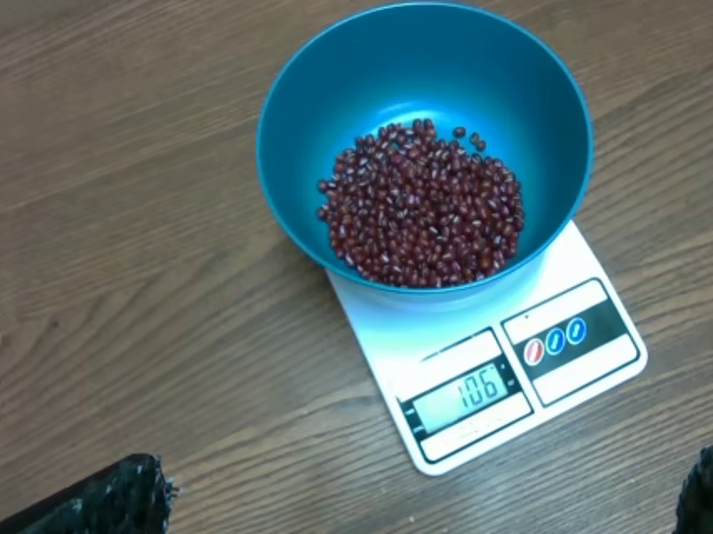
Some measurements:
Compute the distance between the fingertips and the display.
22.2 cm
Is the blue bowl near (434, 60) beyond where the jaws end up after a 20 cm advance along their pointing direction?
yep
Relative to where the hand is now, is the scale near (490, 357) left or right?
right
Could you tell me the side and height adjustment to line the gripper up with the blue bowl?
right: 0.2 cm and up: 5.5 cm
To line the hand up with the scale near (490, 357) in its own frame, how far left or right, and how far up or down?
right: 3.5 cm and down: 10.1 cm
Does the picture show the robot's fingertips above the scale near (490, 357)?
nope
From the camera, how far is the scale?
31.8 cm
